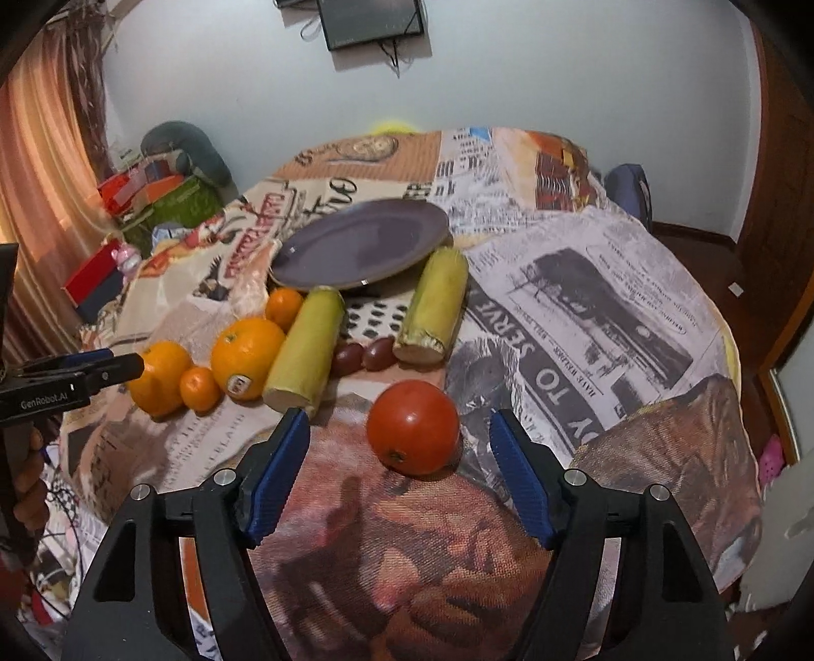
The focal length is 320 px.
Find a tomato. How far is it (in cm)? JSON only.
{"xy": [413, 427], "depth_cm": 14.3}
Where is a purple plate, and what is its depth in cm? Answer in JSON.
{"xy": [369, 242], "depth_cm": 33.0}
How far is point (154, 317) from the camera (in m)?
0.338
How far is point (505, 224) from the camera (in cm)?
32.4
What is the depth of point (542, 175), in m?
0.402
